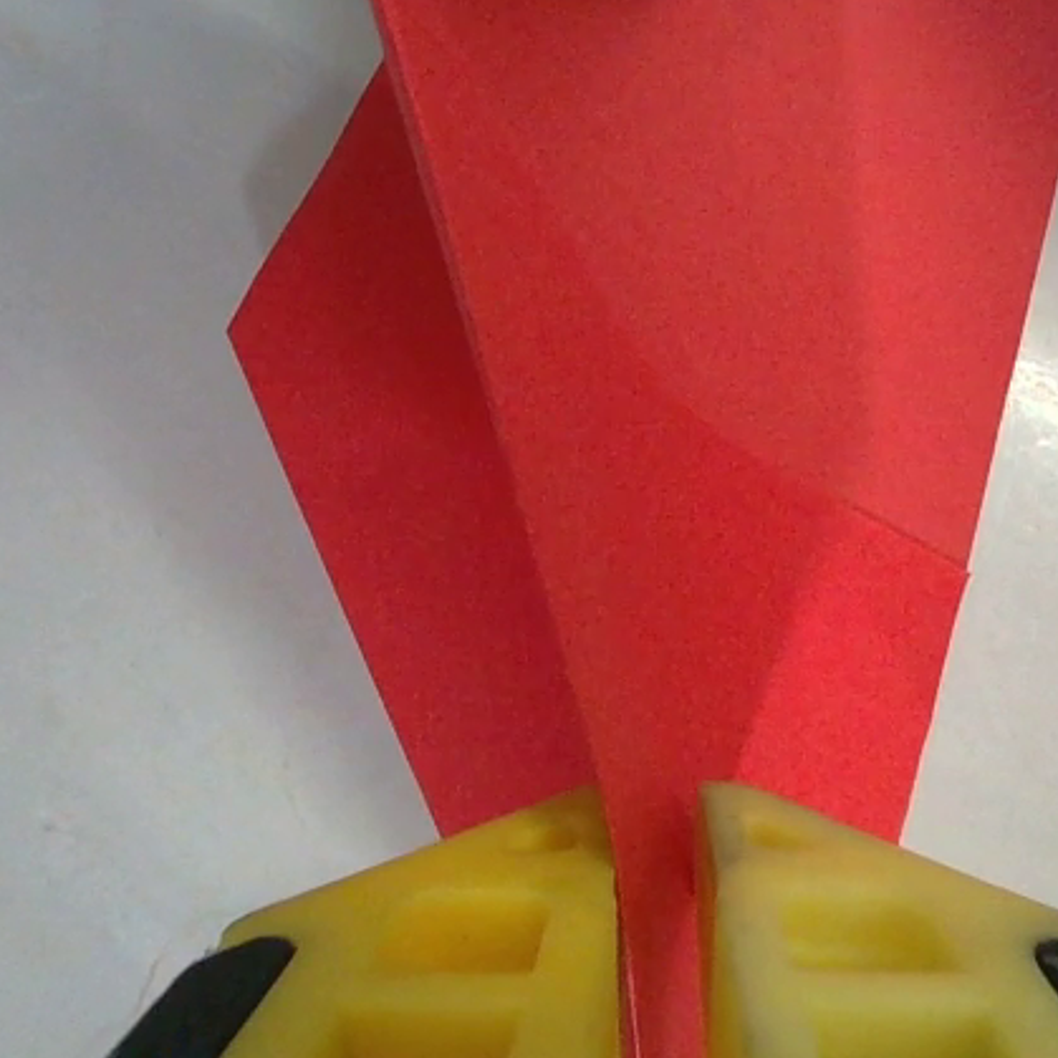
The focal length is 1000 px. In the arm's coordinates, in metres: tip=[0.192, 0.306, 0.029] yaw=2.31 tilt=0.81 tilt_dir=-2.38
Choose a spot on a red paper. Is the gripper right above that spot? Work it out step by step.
Red paper: at (738, 185)
Where the gripper would land: (666, 837)
Error right in the image ≈ 0.009 m
Error up in the image ≈ 0.081 m
Image right, in the arm's axes = (cos(yaw), sin(yaw)) = (cos(2.31), sin(2.31)) = (-0.674, 0.739)
Image up, in the arm's axes = (-sin(yaw), cos(yaw)) = (-0.739, -0.674)
Move = error right × image right + error up × image up = 0.009 × (-0.674, 0.739) + 0.081 × (-0.739, -0.674) = (-0.066, -0.048) m
Goal = tip + move = (0.192, 0.306) + (-0.066, -0.048) = (0.126, 0.258) m
Length of the move = √((-0.066)² + (-0.048)²) = 0.082 m
Lined up (within 0.02 m)? 0.082 ≥ 0.02, so no
